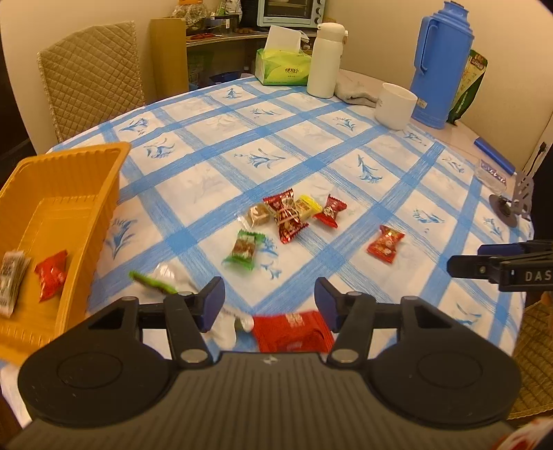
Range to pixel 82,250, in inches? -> 6.8 inches
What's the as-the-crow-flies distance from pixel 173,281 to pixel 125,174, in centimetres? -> 19.7 centimetres
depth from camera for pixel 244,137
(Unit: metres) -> 0.410 metres
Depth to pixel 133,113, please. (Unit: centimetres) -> 45.8 centimetres
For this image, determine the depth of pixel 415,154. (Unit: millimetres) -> 436 millimetres
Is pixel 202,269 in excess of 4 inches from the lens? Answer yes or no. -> yes
